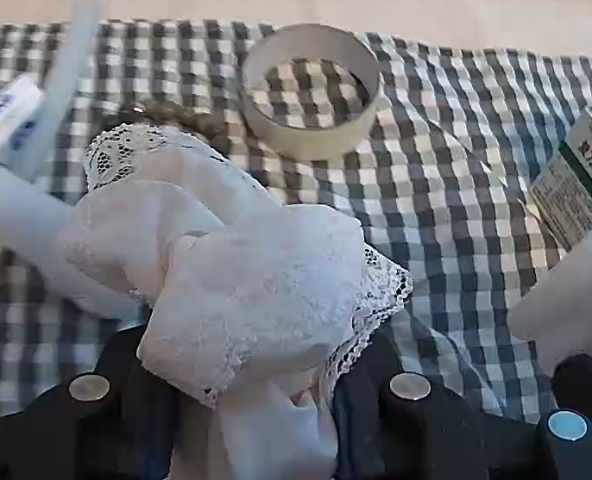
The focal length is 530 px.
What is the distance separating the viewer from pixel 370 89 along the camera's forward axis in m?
0.32

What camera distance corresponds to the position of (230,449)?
77 millimetres

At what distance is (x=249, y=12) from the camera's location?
36.7 cm

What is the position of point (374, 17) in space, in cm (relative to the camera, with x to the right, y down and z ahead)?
(6.4, -17.0, 38.5)

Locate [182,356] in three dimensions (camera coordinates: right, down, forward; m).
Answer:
(-0.016, 0.017, 0.076)

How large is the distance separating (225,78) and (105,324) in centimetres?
17.7

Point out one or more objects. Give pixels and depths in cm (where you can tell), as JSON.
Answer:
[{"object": "bunched white lace cloth", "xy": [229, 279]}, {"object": "checked cloth", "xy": [438, 184], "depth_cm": 30.0}, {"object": "clear plastic strip", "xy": [83, 55]}, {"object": "small blue-labelled tube", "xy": [1, 115], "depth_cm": 21.6}]

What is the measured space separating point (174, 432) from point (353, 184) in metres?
0.23

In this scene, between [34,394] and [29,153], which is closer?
[34,394]

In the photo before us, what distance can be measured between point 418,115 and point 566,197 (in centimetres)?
10.6

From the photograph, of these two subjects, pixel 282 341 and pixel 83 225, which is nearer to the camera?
pixel 282 341

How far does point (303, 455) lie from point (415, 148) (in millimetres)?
260

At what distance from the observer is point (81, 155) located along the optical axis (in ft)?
0.93

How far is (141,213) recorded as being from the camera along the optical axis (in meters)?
0.10

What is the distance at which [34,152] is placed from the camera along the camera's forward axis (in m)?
0.27

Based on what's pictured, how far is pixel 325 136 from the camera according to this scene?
284 mm

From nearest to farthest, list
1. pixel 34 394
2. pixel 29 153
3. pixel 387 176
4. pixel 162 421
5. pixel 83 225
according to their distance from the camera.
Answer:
pixel 162 421 → pixel 83 225 → pixel 34 394 → pixel 29 153 → pixel 387 176

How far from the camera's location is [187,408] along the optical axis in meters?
0.09
